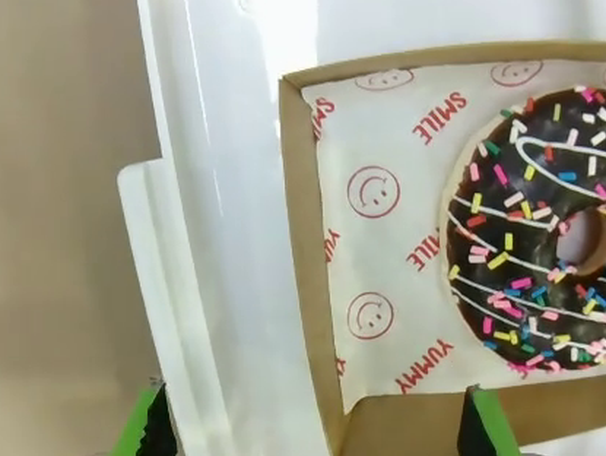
Prompt: Find the depth of the brown box at (405, 431). In cm, please. Just the number.
Response: 17.8

Prompt: Depth reading at the sprinkled chocolate donut at (580, 233) in cm? Just the number.
Response: 16.1

Prompt: Which is at a greater distance from the camera, pixel (542, 177) or pixel (18, 21)?
Response: pixel (18, 21)

Prompt: How far is pixel (197, 412) from me, looking through this camera in cm? Just the number.
Response: 17.8

Prompt: How far does pixel (51, 46) sit from the brown box at (405, 431) in cm? Just the number.
Response: 19.5

Prompt: How far off is pixel (273, 383) from whoever took this picture in cm? Just the number.
Response: 19.1

Prompt: the depth at pixel (51, 46) in cm? Just the number.
Response: 17.8

